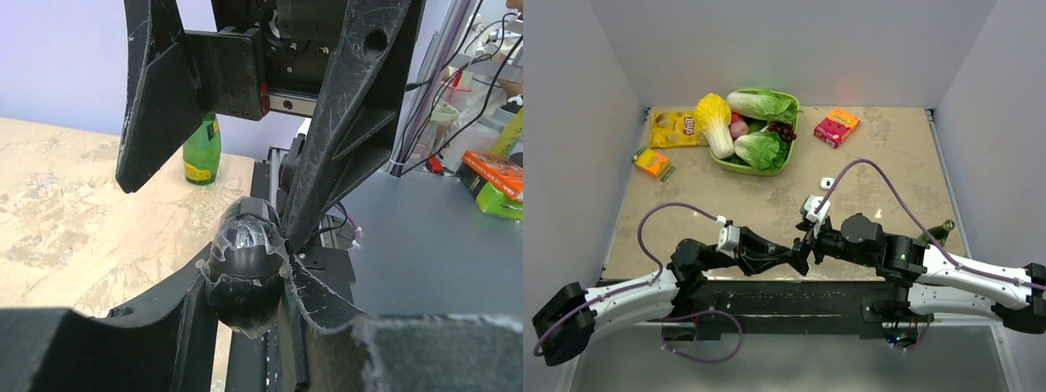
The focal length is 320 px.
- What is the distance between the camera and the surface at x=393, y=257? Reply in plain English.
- Around 50.3 centimeters.
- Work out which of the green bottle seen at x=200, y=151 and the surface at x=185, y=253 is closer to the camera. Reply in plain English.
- Pretty sure it's the surface at x=185, y=253.
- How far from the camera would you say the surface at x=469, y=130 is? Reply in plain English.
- Depth: 75.4 centimeters.
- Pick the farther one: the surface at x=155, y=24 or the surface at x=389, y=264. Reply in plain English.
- The surface at x=389, y=264 is farther.
